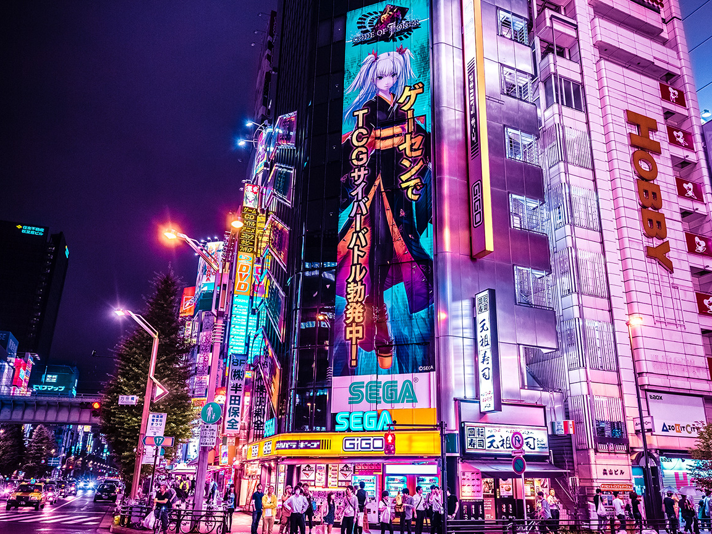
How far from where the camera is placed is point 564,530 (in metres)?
19.8

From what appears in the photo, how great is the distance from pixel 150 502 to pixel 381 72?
2991 centimetres

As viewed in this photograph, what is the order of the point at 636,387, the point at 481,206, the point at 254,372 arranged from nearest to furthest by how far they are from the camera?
the point at 636,387 → the point at 481,206 → the point at 254,372

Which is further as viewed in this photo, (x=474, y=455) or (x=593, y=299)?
(x=593, y=299)

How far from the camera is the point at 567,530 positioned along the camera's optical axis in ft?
64.9

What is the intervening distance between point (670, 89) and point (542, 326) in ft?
87.0

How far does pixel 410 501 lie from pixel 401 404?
389 inches

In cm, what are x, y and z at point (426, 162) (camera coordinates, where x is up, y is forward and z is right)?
(660, 3477, 446)

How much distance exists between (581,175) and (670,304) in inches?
419

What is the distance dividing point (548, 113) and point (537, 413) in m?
21.2

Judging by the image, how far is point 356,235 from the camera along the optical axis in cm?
3462

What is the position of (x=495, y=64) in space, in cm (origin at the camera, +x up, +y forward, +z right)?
(1388, 3757, 962)

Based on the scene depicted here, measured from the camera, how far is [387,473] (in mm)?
29306

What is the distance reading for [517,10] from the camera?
40344 mm

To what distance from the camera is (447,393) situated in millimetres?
29514

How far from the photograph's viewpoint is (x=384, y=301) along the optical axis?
33.0 meters

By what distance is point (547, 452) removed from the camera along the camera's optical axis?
1158 inches

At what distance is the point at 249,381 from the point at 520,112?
33076 mm

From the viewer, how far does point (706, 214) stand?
41.4 metres

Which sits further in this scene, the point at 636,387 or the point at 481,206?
the point at 481,206

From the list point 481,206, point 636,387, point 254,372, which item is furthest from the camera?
point 254,372

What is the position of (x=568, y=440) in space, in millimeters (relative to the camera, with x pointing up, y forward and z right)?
(-9501, 29444, 11595)
